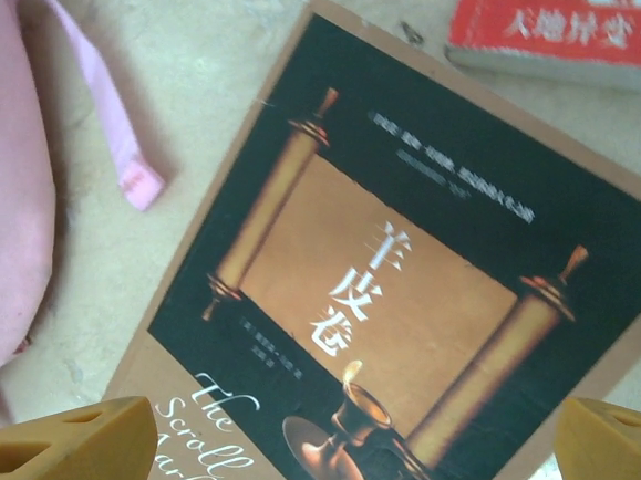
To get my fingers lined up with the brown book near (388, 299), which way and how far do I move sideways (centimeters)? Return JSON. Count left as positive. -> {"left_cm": -0.9}
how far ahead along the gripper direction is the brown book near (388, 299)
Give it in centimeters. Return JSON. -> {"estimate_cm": 5.2}
